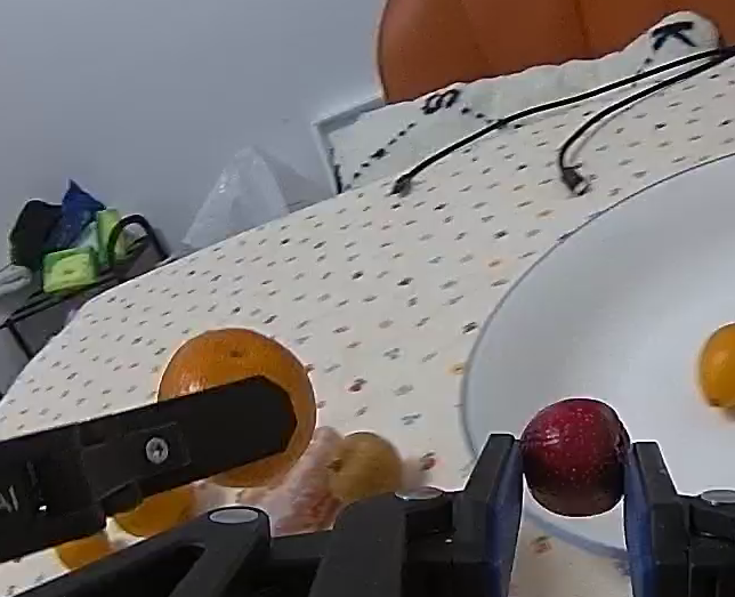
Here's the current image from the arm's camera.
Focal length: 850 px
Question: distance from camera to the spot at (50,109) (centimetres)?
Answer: 198.7

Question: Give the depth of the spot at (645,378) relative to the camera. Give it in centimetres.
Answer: 27.7

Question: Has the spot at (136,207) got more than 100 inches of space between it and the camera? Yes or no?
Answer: no

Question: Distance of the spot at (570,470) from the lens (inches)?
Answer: 5.1

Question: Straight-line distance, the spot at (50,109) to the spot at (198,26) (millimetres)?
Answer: 462

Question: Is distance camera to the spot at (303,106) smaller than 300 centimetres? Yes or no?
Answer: yes

